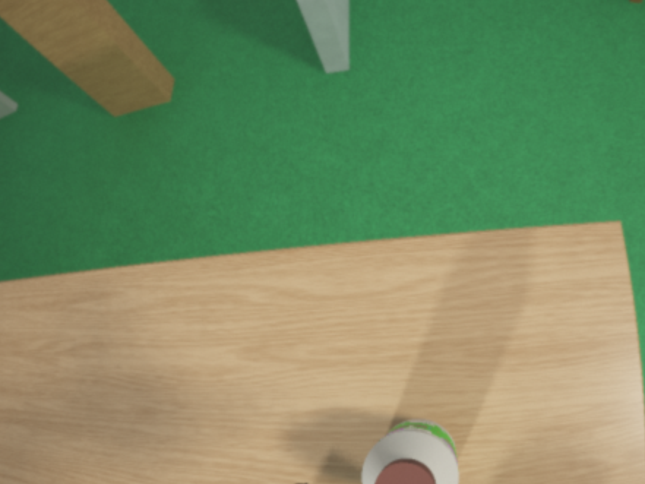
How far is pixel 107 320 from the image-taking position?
0.393 m

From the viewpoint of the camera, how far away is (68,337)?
40.2 centimetres

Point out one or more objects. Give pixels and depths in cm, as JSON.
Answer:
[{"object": "bottle", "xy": [408, 474], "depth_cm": 19.7}]

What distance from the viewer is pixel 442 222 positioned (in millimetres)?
1258

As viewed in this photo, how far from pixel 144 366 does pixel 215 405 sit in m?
0.077

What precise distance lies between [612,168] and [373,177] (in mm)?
717

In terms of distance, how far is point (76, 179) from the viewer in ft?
5.552

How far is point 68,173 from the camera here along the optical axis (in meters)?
1.719

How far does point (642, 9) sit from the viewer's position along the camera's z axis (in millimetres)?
1289

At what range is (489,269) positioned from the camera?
1.044ft

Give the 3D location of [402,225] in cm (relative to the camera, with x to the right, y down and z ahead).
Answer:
(22.4, -4.5, 128.6)

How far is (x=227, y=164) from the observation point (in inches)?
59.07

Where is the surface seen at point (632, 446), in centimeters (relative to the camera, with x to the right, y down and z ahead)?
(21.5, 14.5, 25.3)
